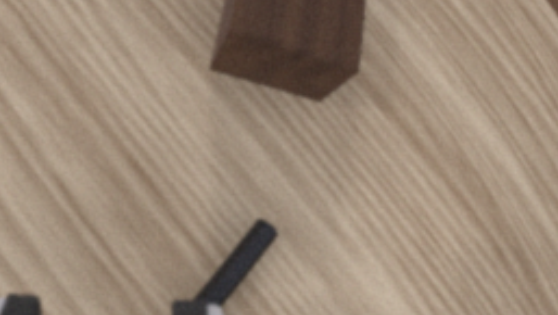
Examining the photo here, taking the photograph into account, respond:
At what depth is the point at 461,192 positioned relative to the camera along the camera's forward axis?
0.173 metres

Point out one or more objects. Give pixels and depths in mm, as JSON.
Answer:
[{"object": "hex key", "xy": [237, 266], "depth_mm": 137}]

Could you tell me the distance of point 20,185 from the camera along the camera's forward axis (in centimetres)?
12.8

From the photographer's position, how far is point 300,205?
0.153m

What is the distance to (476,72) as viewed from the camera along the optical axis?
18.6 centimetres

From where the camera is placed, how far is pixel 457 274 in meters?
0.166
